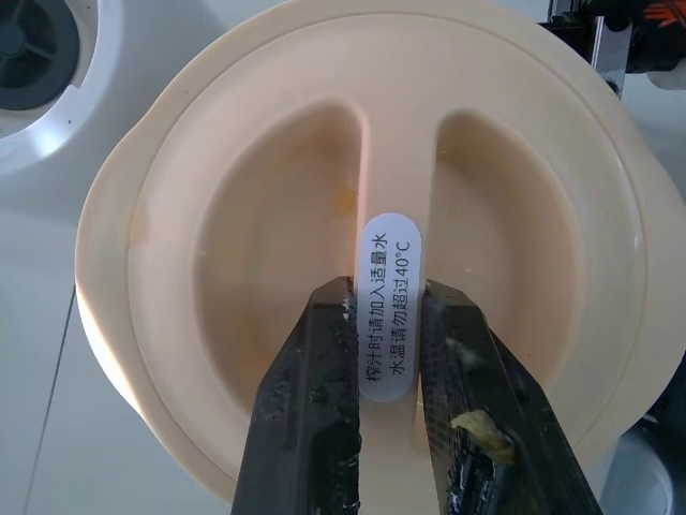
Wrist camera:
Q1. So is the pale yellow lid @ 268,216 further from the camera than 2 inches, would you say?
A1. Yes.

Q2. What is the distance between the pale yellow lid @ 268,216 and point 181,422, measured point to point? Use a full sentence.
A2. The distance of the pale yellow lid @ 268,216 from point 181,422 is about 2.1 inches.

Q3. Which one's further back, point 291,123 or point 351,495? Use a full sentence.
A3. Comparing point 351,495 and point 291,123, the more distant object is point 291,123.

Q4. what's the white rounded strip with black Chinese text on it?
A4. It's a label sticker with usage instructions.

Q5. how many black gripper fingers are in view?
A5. two

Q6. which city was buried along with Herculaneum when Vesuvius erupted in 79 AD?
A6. Pompeii

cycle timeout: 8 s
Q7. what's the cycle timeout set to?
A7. 8 s

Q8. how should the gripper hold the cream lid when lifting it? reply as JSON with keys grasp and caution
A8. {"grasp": "pinch the raised center bar from both sides", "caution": "lift straight up and keep it level, the surface may be wet"}

